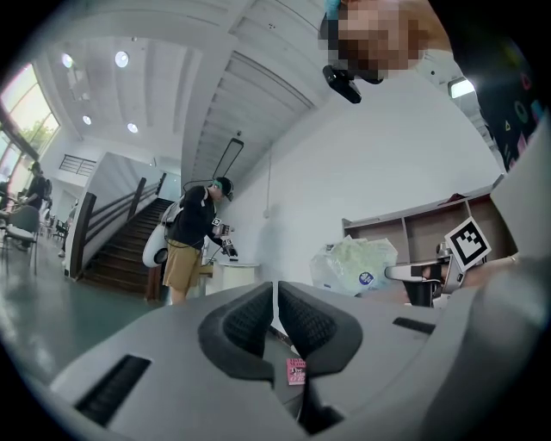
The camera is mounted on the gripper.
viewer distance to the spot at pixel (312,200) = 1128 mm
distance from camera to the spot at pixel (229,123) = 1700 mm
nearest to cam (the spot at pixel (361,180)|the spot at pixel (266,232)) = The spot at pixel (361,180)
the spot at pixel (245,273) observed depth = 1143 mm
